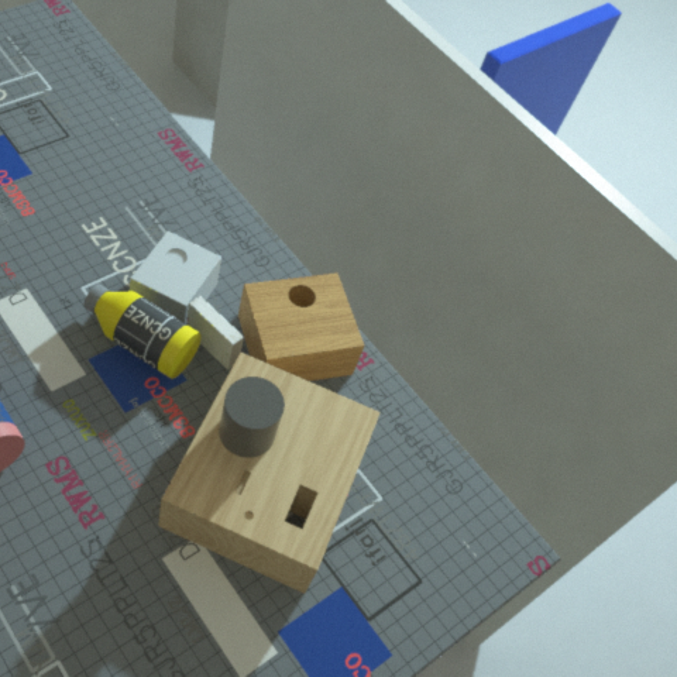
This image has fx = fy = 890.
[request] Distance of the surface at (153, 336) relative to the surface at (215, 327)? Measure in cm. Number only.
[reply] 6.5
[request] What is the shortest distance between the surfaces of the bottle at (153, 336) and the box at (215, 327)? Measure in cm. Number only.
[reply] 0.9
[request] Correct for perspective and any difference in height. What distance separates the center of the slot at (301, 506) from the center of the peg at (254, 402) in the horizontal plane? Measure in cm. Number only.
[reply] 8.8
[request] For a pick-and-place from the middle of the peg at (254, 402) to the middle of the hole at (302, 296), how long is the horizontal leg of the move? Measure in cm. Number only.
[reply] 18.1
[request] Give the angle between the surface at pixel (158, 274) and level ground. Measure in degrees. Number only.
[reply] 0
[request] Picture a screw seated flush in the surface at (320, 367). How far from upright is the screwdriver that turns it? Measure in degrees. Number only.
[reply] 90
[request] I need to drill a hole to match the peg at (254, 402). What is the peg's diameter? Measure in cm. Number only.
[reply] 5.4
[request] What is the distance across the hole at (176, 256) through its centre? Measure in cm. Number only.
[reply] 2.4
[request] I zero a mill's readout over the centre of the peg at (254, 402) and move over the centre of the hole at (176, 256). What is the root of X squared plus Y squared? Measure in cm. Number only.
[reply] 23.0
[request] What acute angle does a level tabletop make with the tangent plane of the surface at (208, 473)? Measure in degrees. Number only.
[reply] 0
